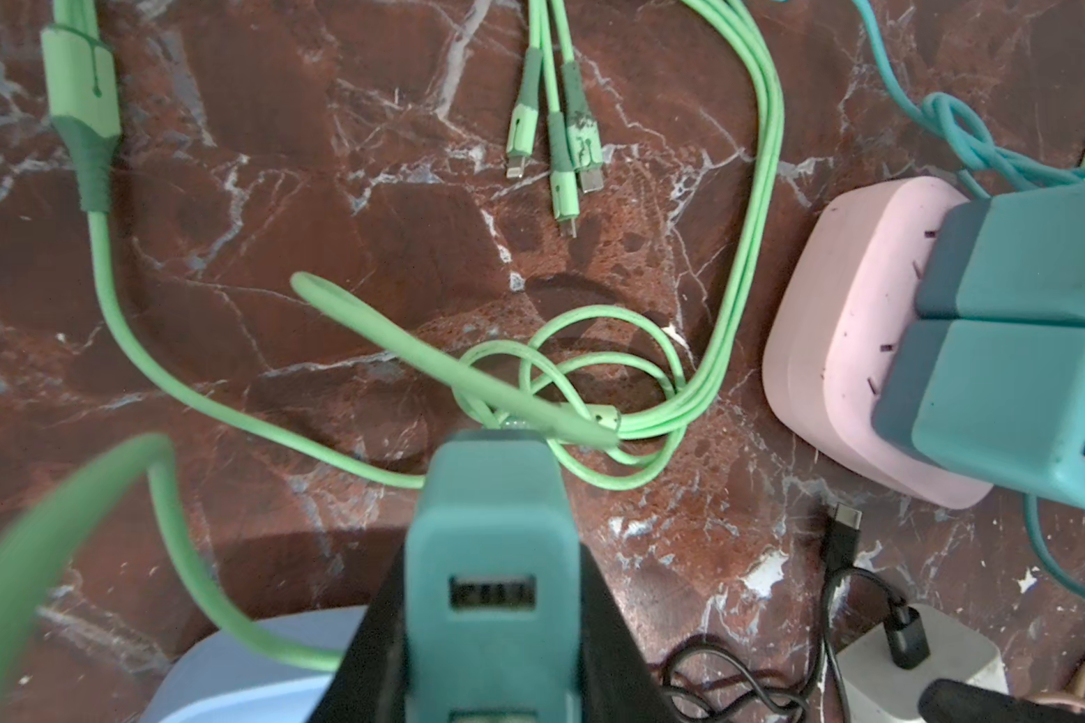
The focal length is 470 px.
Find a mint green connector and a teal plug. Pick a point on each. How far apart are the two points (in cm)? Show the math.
Mint green connector: at (77, 58), depth: about 11.4 cm
Teal plug: at (495, 544), depth: about 6.7 cm
Difference in the image plane: about 13.5 cm
Depth difference = 11.4 - 6.7 = 4.7 cm
Total distance = sqrt(difference in the image plane^2 + depth difference^2) = sqrt(13.5^2 + 4.7^2) = 14.3 cm
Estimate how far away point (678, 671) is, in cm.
17.7
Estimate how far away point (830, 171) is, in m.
0.191
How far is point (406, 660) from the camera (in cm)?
7.1
